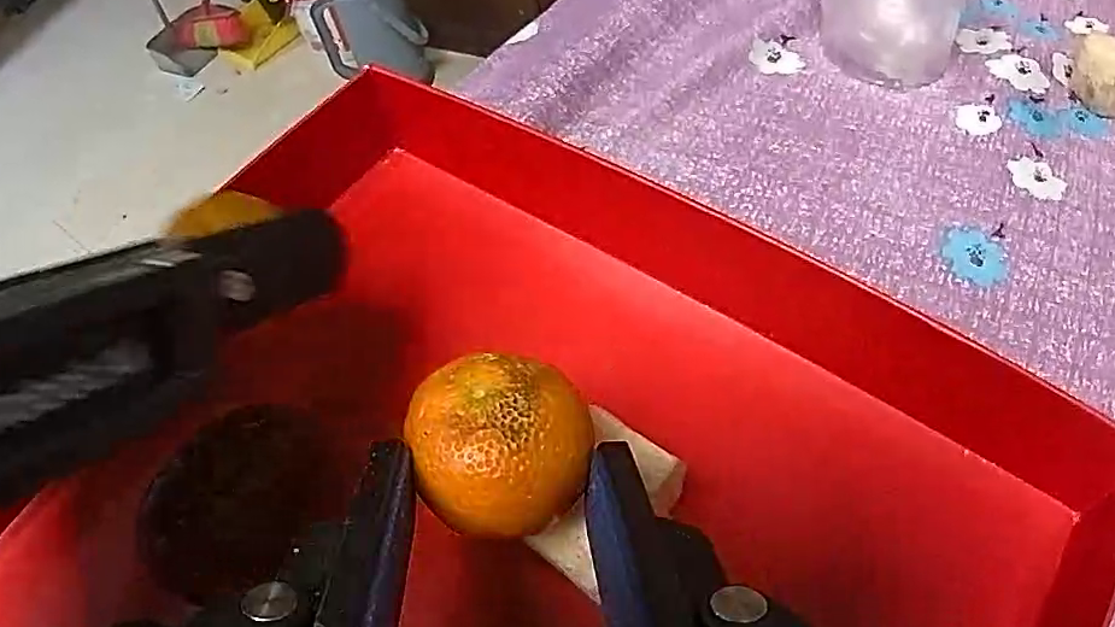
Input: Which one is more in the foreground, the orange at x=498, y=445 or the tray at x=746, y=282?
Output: The closer one is the orange.
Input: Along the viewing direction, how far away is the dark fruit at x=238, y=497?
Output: Looks like 5.9 inches.
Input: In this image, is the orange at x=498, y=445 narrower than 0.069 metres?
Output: Yes.
